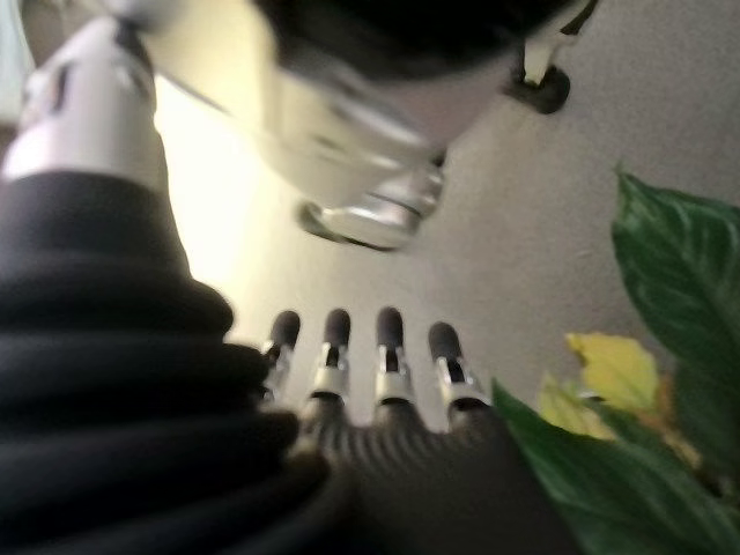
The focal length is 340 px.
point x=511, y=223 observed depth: 591 millimetres
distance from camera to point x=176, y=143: 681 millimetres
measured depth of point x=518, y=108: 579 millimetres
